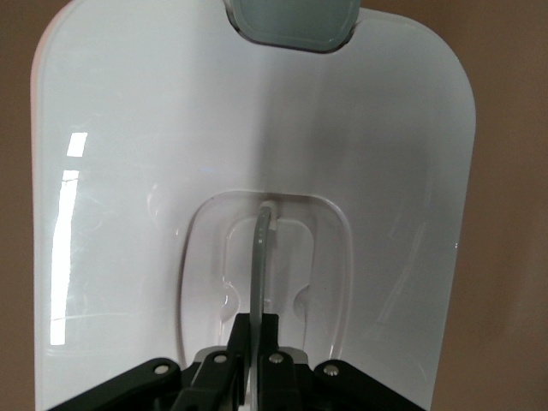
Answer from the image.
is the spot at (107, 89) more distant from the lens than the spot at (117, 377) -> yes
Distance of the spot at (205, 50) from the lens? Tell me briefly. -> 178 mm from the camera.
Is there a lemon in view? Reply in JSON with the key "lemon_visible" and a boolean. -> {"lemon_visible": false}
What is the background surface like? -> A plain brown surface
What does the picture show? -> A black gripper is positioned at a raised handle on a glossy white lid with rounded corners and a grey clip at its top edge.
